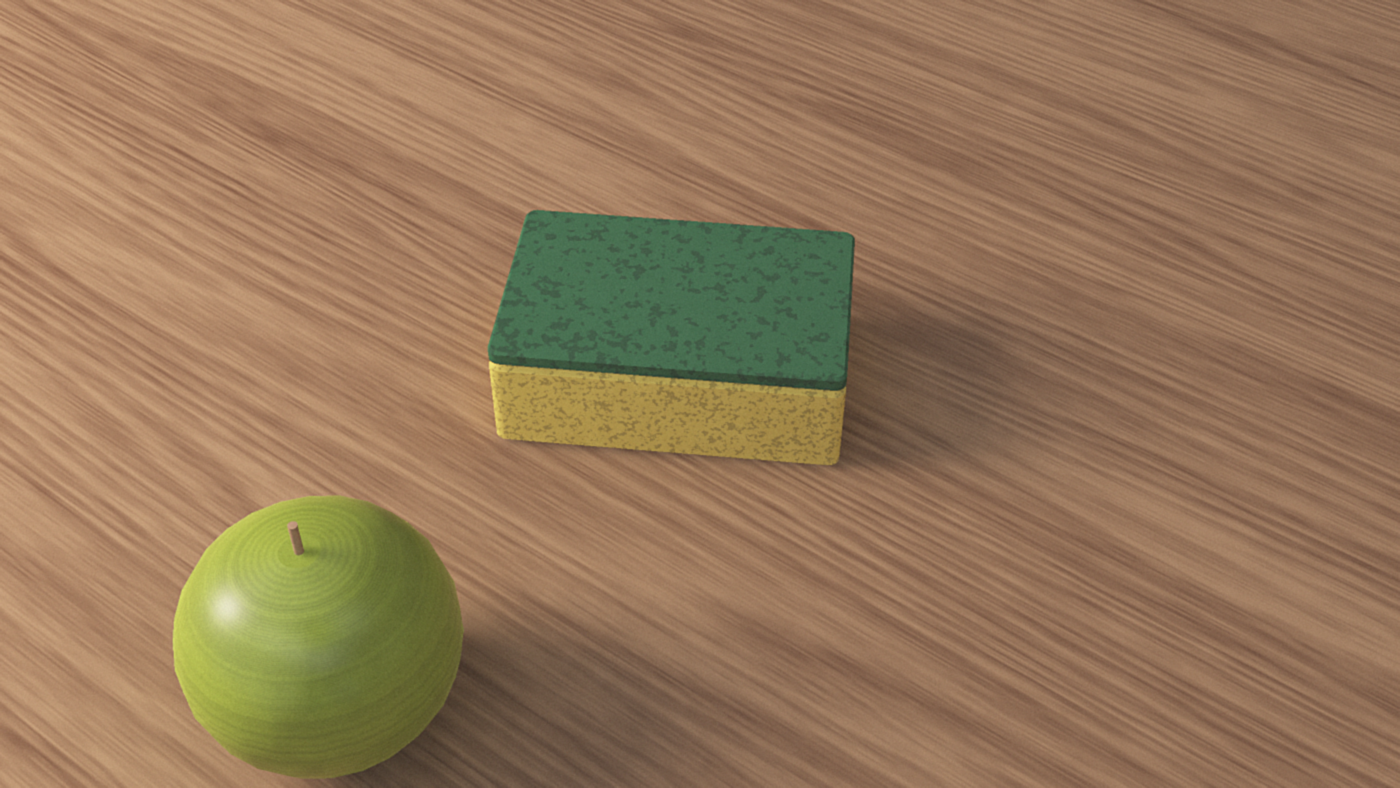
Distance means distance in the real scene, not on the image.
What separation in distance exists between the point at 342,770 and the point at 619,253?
19.9 cm

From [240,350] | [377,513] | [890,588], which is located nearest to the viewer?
[377,513]

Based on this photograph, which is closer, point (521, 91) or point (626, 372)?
point (626, 372)

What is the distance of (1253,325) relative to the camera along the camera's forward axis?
0.573 metres

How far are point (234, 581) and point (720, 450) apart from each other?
17.3cm

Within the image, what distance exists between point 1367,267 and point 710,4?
0.302 metres

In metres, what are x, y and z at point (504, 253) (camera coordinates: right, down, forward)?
(-0.073, -0.052, 0.598)

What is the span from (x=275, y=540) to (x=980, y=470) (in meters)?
0.229

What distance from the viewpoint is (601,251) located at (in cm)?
53.6

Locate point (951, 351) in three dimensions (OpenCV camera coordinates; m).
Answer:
(0.088, -0.015, 0.562)

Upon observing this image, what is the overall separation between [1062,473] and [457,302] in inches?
8.67

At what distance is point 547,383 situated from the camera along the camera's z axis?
19.98 inches

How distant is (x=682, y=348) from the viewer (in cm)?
50.2

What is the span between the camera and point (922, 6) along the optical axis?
72.4 cm

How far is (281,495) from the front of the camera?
51.2cm

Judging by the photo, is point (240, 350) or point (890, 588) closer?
point (890, 588)

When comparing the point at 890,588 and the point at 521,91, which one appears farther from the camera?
the point at 521,91

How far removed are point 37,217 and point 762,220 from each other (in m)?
0.275

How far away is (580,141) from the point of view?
649mm

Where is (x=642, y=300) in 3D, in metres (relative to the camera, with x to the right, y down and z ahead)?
(-0.019, -0.030, 0.518)

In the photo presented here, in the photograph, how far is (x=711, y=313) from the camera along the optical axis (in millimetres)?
514

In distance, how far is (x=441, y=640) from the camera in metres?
0.416

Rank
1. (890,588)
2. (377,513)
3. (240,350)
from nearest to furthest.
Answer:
1. (377,513)
2. (890,588)
3. (240,350)
